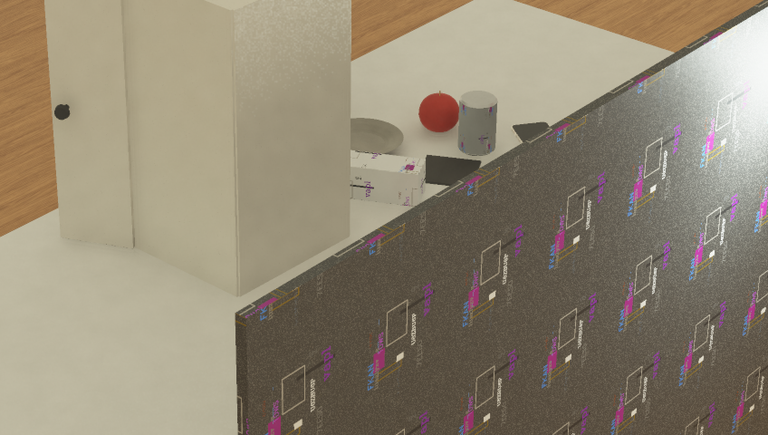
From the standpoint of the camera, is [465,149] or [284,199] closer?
[284,199]

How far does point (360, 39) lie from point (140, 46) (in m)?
2.528

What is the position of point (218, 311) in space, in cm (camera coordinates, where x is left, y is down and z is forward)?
(28.3, 16.0, 365.0)

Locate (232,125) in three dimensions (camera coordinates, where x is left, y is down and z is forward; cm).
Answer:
(25.1, -15.2, 353.1)

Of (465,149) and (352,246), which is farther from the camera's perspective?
(465,149)

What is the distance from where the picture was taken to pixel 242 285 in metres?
3.686

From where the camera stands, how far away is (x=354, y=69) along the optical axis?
4503 mm

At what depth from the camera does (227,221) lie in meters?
3.632

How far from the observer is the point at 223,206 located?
3625 millimetres

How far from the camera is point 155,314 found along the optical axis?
3639 mm

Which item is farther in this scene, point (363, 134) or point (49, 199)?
point (49, 199)

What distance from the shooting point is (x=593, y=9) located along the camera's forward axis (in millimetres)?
6319

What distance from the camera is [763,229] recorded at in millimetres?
3982

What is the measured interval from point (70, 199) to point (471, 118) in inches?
31.86

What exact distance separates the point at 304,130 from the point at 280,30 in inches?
8.46

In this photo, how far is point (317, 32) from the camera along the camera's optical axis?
361.2 cm

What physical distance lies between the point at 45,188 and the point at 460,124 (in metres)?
1.524
